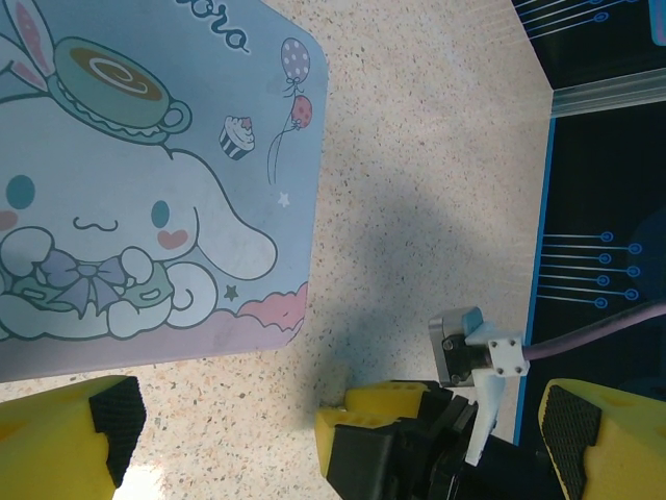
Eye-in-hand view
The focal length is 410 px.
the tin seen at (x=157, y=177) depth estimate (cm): 12
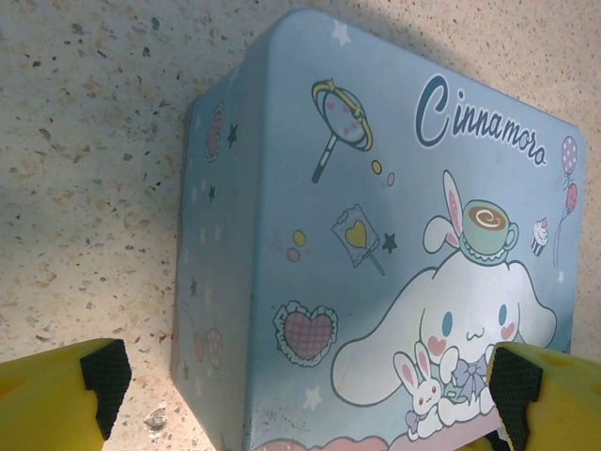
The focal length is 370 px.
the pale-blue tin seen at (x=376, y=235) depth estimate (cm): 10
